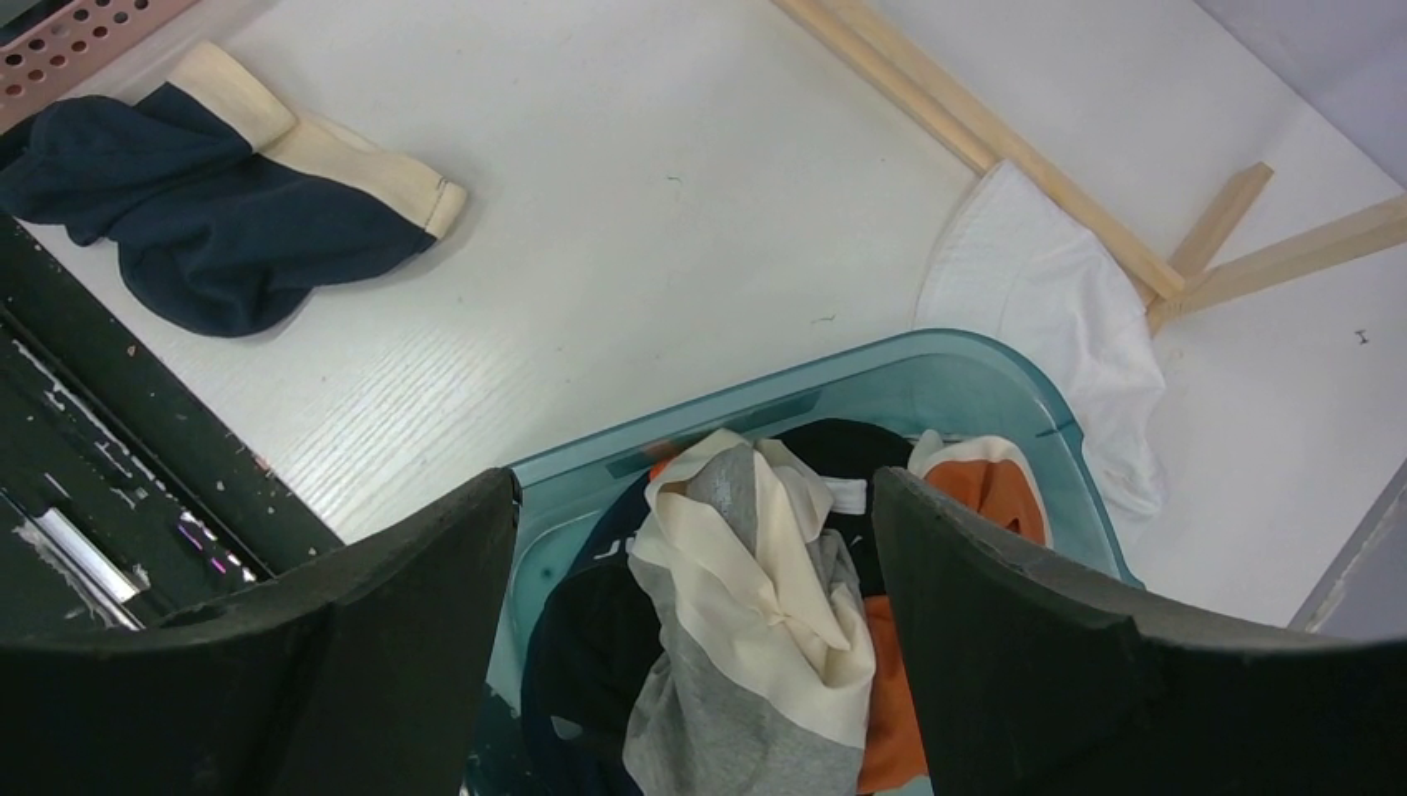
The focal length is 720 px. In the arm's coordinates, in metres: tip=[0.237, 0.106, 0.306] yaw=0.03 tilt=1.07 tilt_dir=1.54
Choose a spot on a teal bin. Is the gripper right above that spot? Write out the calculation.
Teal bin: at (939, 380)
Spot straight below the gripper: (652, 508)
Error right in the picture ≈ 0.163 m
Error up in the picture ≈ 0.073 m
Picture right, in the arm's axes = (cos(yaw), sin(yaw)) = (cos(0.03), sin(0.03)) = (1.000, 0.030)
Picture up, in the arm's axes = (-sin(yaw), cos(yaw)) = (-0.030, 1.000)
Move = error right · picture right + error up · picture up = 0.163 · (1.000, 0.030) + 0.073 · (-0.030, 1.000) = (0.161, 0.078) m
New position = tip + move = (0.237, 0.106) + (0.161, 0.078) = (0.398, 0.184) m
Distance to move = √(0.161² + 0.078²) = 0.179 m
Lined up (within 0.02 m)? 0.179 ≥ 0.02, so no
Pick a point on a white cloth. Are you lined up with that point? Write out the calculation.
White cloth: at (1027, 286)
Spot straight below the gripper: (652, 508)
Error right in the picture ≈ 0.242 m
Error up in the picture ≈ 0.144 m
Picture right, in the arm's axes = (cos(yaw), sin(yaw)) = (cos(0.03), sin(0.03)) = (1.000, 0.030)
Picture up, in the arm's axes = (-sin(yaw), cos(yaw)) = (-0.030, 1.000)
Move = error right · picture right + error up · picture up = 0.242 · (1.000, 0.030) + 0.144 · (-0.030, 1.000) = (0.238, 0.151) m
New position = tip + move = (0.237, 0.106) + (0.238, 0.151) = (0.475, 0.257) m
Distance to move = √(0.238² + 0.151²) = 0.282 m
Lined up (within 0.02 m)? 0.282 ≥ 0.02, so no
